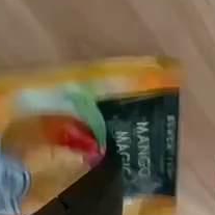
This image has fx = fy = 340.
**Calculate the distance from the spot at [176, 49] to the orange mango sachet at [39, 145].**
Best guess: 5 centimeters.

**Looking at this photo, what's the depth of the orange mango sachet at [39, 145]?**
Maybe 11 centimeters.

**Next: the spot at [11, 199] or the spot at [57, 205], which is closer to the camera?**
The spot at [57, 205] is nearer.

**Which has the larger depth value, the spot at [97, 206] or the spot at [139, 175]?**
The spot at [139, 175] is the more distant one.

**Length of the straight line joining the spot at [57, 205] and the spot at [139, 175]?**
roughly 5 centimeters

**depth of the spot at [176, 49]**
Approximately 10 centimeters.

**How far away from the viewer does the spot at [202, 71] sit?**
That's 10 centimeters.

